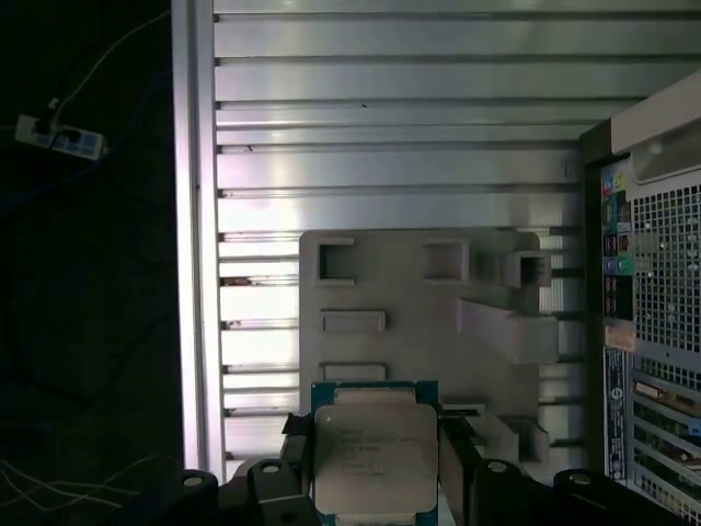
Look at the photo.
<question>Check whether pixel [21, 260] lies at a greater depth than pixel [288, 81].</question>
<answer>Yes.</answer>
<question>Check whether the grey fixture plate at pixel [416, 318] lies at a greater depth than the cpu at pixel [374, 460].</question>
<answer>Yes.</answer>
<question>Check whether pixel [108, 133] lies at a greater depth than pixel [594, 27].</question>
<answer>Yes.</answer>
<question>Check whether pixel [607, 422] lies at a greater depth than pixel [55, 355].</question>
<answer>No.</answer>
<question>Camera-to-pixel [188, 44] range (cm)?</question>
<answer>Maybe 38.6 centimeters.</answer>
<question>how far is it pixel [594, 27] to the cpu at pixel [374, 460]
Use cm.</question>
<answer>The distance is about 44.1 centimeters.</answer>
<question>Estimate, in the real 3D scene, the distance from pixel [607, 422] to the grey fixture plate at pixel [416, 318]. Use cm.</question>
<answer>Roughly 19.5 centimeters.</answer>
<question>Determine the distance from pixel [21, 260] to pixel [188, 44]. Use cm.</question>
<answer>That's roughly 110.4 centimeters.</answer>
